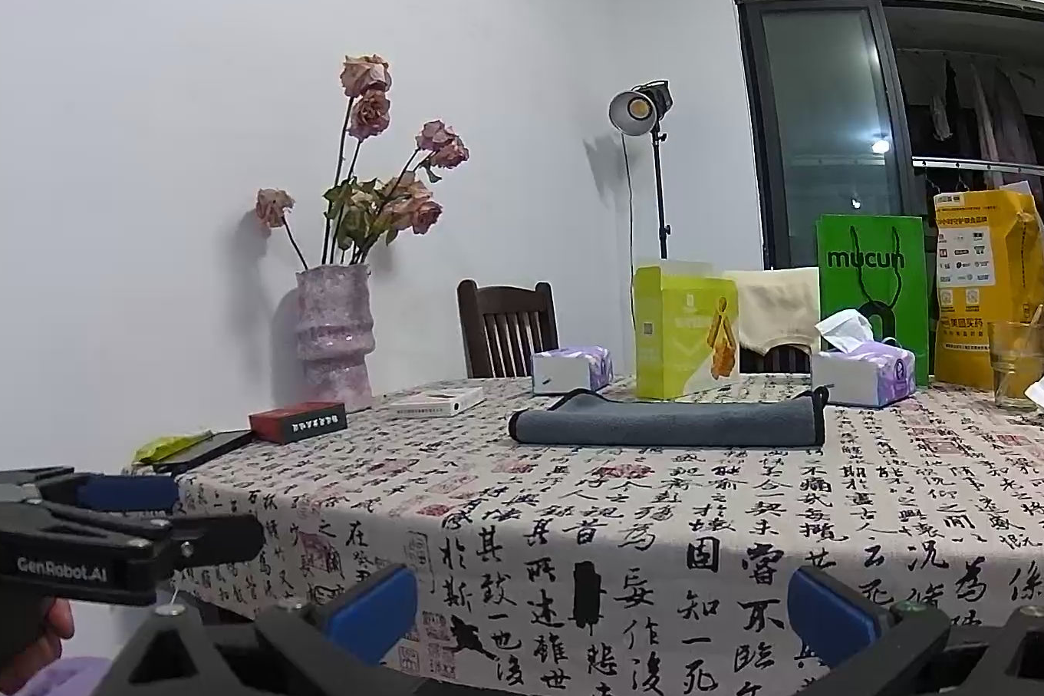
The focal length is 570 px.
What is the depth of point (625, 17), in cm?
215.6
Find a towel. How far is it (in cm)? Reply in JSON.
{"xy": [779, 301], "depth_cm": 170.4}
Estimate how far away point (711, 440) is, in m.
0.501
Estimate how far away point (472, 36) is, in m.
1.285
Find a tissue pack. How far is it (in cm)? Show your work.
Position in the image: (579, 367)
Edges: (532, 374), (612, 365)
Size in the image = sqrt((612 - 532)^2 + (374 - 365)^2) = 81 px
Physical size ≈ 13.6 cm
Depth = focal length * physical size / size in the image = 570 * 13.6 / 81 = 95.7 cm
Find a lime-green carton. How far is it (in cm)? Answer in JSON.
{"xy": [686, 308], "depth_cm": 79.5}
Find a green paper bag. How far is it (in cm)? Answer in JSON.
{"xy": [873, 260], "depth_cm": 80.2}
